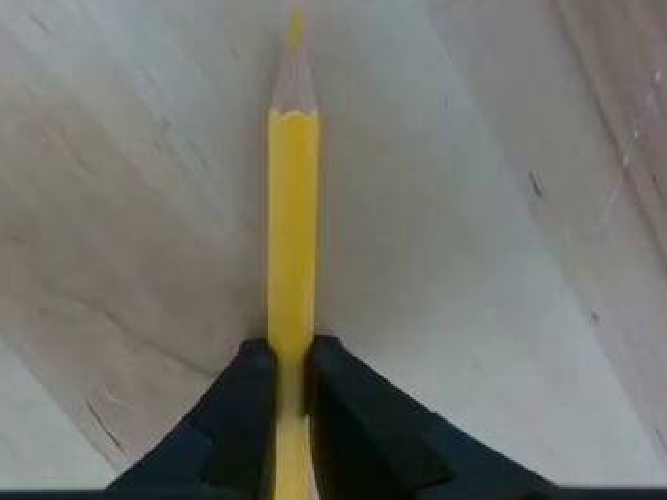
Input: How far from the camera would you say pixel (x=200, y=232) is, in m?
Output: It's about 0.088 m away.
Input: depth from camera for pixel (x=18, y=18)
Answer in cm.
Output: It's about 7.6 cm away.
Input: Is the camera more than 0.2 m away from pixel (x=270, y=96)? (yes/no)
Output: no
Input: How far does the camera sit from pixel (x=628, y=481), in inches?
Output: It's 4.4 in away.
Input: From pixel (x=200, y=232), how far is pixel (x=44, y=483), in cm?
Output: My estimate is 5.2 cm.
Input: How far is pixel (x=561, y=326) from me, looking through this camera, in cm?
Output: Looks like 10.0 cm.
